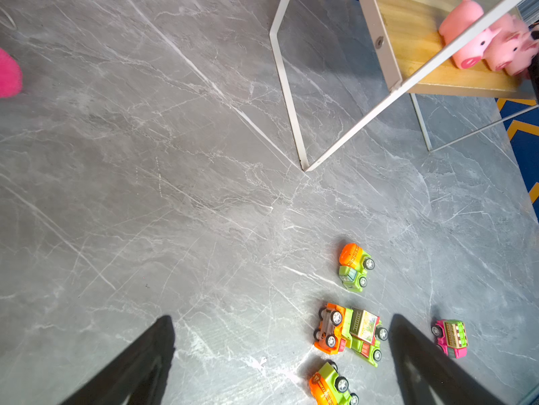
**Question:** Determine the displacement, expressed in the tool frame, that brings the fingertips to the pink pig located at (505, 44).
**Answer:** right 21.6 centimetres, up 11.4 centimetres, forward 19.7 centimetres

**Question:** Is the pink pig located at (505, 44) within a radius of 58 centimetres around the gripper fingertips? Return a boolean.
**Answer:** true

